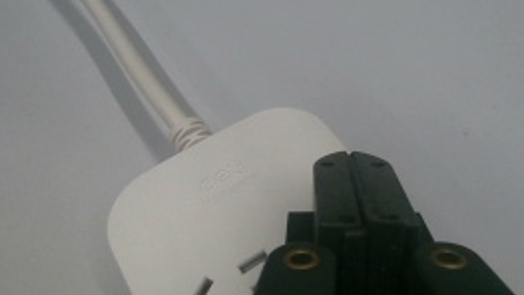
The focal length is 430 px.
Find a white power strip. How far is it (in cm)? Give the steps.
Pixel: (198, 216)
Edge pixels: (127, 280), (341, 148)
Span in pixels = sqrt((341 - 127)**2 + (280 - 148)**2) = 251 px
Real span ~ 6.6 cm
Depth = focal length * real span / span in pixels = 430 * 6.6 / 251 = 11.3 cm
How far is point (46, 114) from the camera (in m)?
0.170
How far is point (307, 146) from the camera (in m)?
0.124
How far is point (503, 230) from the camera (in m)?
0.144
